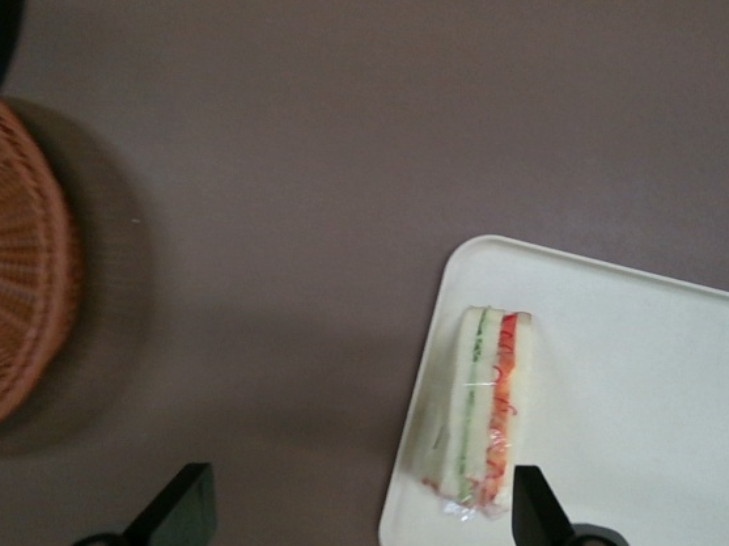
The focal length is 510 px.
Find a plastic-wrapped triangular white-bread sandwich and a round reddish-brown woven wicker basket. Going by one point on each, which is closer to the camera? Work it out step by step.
Plastic-wrapped triangular white-bread sandwich: at (470, 461), depth ≈ 30.4 cm
Round reddish-brown woven wicker basket: at (30, 252), depth ≈ 40.0 cm
Comparison: 30.4 < 40.0
Answer: plastic-wrapped triangular white-bread sandwich
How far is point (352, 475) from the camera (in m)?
0.40
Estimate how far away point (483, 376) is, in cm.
33.6
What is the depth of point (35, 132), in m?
0.41
